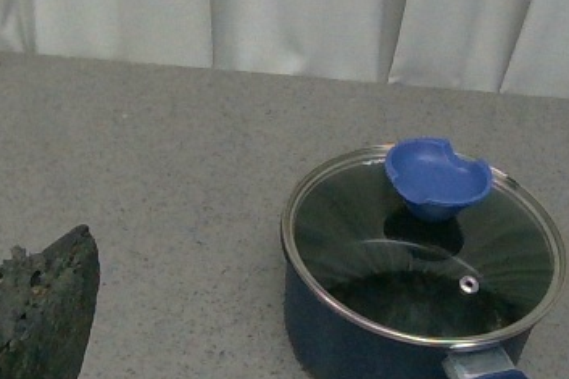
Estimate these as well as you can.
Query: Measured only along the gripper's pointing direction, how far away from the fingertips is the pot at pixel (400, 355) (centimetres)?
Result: That'd be 15.0 cm.
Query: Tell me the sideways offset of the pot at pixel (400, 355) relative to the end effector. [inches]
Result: Maybe 1.6 in to the right.
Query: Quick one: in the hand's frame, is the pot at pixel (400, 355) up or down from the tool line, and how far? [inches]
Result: It's 7.8 in down in the gripper's frame.
